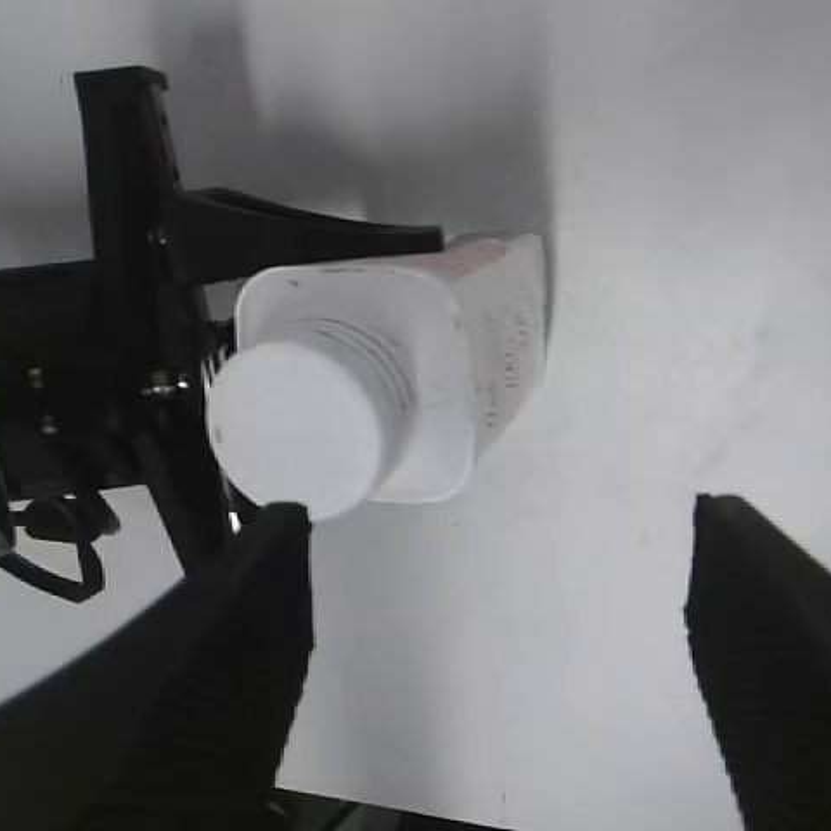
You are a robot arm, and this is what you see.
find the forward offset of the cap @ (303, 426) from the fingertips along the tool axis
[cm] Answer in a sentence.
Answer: Depth-wise, along the approach, the cap @ (303, 426) lies in front of the fingers by 5.3 centimeters.
